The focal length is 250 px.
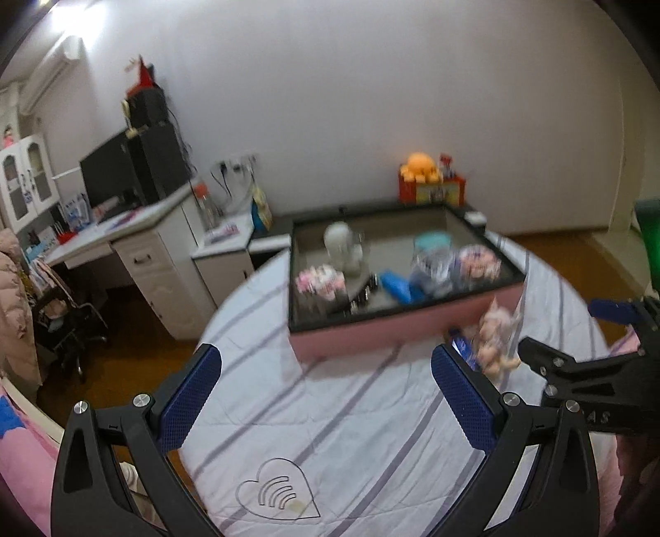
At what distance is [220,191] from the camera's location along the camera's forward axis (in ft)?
4.256

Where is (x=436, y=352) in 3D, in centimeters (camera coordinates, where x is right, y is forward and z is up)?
(5.0, 10.3, -3.6)

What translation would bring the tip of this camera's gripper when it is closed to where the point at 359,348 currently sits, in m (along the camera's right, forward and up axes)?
(0.037, 0.125, -0.045)

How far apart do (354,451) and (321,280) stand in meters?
0.181

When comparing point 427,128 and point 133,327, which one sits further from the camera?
point 133,327

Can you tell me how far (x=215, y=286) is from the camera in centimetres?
122.0

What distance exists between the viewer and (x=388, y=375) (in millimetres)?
230

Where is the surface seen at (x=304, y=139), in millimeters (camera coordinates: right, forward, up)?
(-101, 1173, 679)

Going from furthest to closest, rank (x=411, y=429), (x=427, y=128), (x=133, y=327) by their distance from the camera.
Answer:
(x=133, y=327)
(x=427, y=128)
(x=411, y=429)

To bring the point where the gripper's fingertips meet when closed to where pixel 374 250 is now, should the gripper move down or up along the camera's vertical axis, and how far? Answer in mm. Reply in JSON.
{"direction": "up", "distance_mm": 69}

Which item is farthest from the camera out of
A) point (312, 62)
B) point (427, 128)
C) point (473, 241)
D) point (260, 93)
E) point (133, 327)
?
point (133, 327)

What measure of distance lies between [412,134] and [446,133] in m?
0.213

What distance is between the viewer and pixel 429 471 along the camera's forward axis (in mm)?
144

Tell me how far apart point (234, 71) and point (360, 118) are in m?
0.701

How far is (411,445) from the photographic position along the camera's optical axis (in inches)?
6.57

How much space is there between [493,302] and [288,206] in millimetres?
1284

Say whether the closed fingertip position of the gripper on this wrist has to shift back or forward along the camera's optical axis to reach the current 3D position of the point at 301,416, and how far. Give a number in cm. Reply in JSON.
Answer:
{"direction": "forward", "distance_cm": 7.6}

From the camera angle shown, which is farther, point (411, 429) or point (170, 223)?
point (170, 223)

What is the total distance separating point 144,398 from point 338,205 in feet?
4.571

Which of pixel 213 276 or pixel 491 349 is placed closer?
pixel 491 349

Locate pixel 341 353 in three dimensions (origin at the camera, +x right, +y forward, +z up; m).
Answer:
(0.019, 0.257, -0.085)

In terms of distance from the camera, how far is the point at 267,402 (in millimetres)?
222

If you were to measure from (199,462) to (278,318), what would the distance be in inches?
7.90

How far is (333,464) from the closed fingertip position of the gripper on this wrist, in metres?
0.128

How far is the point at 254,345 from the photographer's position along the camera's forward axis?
0.284 m

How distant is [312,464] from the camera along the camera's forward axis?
167mm

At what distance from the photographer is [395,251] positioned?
1.293 ft
